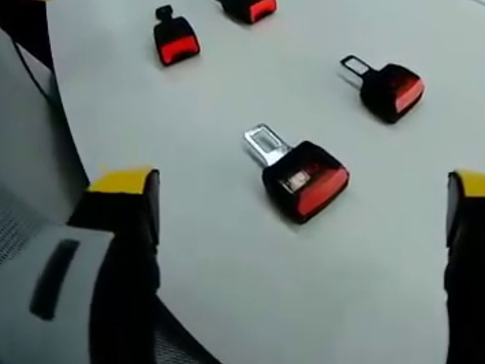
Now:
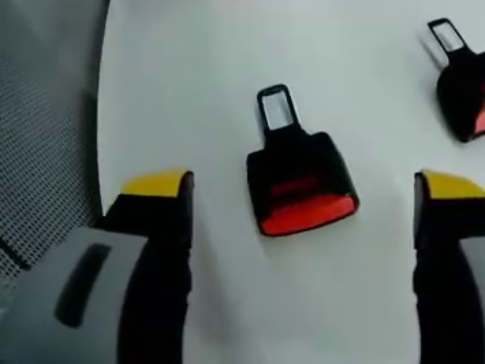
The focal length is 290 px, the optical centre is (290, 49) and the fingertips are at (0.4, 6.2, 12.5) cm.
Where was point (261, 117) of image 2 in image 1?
[252, 148]
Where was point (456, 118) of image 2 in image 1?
[381, 109]
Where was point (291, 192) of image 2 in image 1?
[304, 180]
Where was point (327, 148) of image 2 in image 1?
[314, 148]
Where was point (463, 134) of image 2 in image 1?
[389, 118]
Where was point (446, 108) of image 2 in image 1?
[370, 106]
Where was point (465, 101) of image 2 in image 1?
[383, 97]
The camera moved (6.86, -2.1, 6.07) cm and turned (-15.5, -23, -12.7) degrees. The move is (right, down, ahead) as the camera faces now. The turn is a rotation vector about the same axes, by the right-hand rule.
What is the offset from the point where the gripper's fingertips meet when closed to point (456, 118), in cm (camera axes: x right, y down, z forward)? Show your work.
In image 1: (381, 109)
Lens distortion: too large to triangulate
Depth by eye ≈ 14.3 cm
Right of the camera ≈ 9.5 cm
Down from the camera ≈ 3.9 cm
From the fingertips = (right, down, depth) − fingertips = (9.5, 3.9, 14.3) − (0.4, 6.2, 12.5) = (9.1, -2.3, 1.8) cm
Between the fingers? no
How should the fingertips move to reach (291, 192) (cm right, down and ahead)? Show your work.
In image 1: (304, 180)
Lens distortion: significant, but it mostly cancels in the depth
Corrected for the turn = (304, 180) rotated by (15.5, 23, 12.7) degrees = (401, 113)
Disparity in x = 401 − 291 = 110 px
Pixels from centre = 401 − 290 = 111 px
Depth = (focal length × move right − pixels from centre × move ahead) / disparity = (290 × 6.86 − 111 × 6.07) / 110 = (1989.4 − 673.77) / 110 = 1315.63 / 110 = 12.0 cm
Right of the camera ≈ 0.0 cm
Down from the camera ≈ 6.5 cm
From the fingertips = (right, down, depth) − fingertips = (0.0, 6.5, 12.0) − (0.4, 6.2, 12.5) = (-0.4, 0.3, -0.5) cm
Between the fingers? yes
